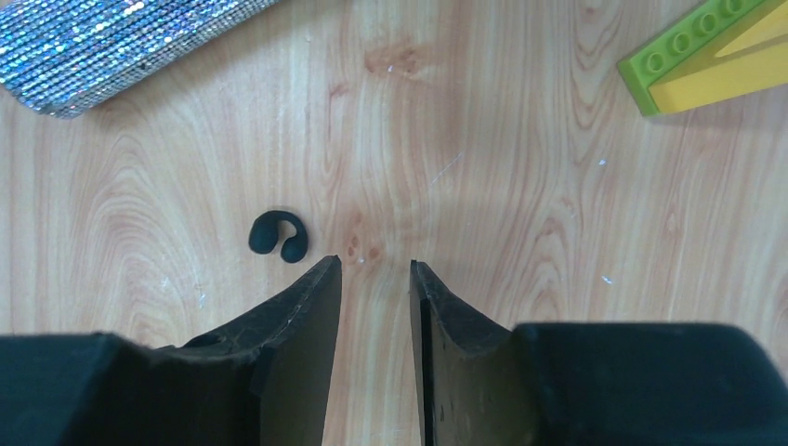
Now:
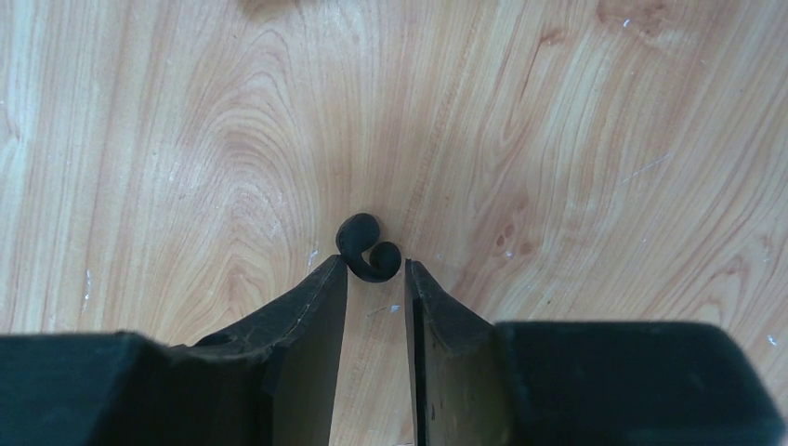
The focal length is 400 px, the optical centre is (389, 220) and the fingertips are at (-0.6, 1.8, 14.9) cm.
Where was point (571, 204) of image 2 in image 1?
[397, 209]
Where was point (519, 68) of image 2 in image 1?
[321, 118]
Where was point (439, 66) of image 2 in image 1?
[259, 131]
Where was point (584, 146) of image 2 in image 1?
[391, 162]
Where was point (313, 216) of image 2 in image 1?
[193, 266]
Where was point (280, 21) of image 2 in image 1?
[130, 128]
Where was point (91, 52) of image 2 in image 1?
out of view
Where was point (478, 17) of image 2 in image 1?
[278, 90]
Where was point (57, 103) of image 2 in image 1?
out of view
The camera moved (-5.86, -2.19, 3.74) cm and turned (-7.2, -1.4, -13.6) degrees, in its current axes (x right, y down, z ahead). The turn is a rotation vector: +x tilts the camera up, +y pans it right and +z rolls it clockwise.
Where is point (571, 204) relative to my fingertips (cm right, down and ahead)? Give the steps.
In image 1: (397, 209)
Lens distortion: small
Corrected for the turn = (397, 209) rotated by (7.2, 1.4, 13.6) degrees = (415, 162)
Parallax in x = 415 - 571 = -156 px
Pixels from centre = 415 - 389 = 26 px
Depth = (focal length * move right - pixels from centre * move ahead) / parallax = (400 * (-5.86) - 26 * 3.74) / (-156) = (-2344 - 97.24) / (-156) = -2441.24 / (-156) = 15.6 cm
Right of the camera = (x - centre x) * depth / focal length = (571 - 389) * 15.6 / 400 = 7.1 cm
Down from the camera = (y - centre y) * depth / focal length = (204 - 220) * 15.6 / 400 = -0.6 cm
Offset = (right, down, depth) - fingertips = (7.1, -0.6, 15.6) - (-0.6, 1.8, 14.9) = (7.7, -2.4, 0.7) cm
Between the fingers? no
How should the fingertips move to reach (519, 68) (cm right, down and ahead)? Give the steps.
In image 1: (321, 118)
Lens distortion: small
Corrected for the turn = (321, 118) rotated by (7.2, 1.4, 13.6) degrees = (361, 50)
Parallax in x = 361 - 519 = -158 px
Pixels from centre = 361 - 389 = -28 px
Depth = (focal length * move right - pixels from centre * move ahead) / parallax = (400 * (-5.86) - (-28) * 3.74) / (-158) = (-2344 - (-104.72)) / (-158) = -2239.28 / (-158) = 14.2 cm
Right of the camera = (x - centre x) * depth / focal length = (519 - 389) * 14.2 / 400 = 4.6 cm
Down from the camera = (y - centre y) * depth / focal length = (68 - 220) * 14.2 / 400 = -5.4 cm
Offset = (right, down, depth) - fingertips = (4.6, -5.4, 14.2) - (-0.6, 1.8, 14.9) = (5.2, -7.2, -0.7) cm
Between the fingers? no
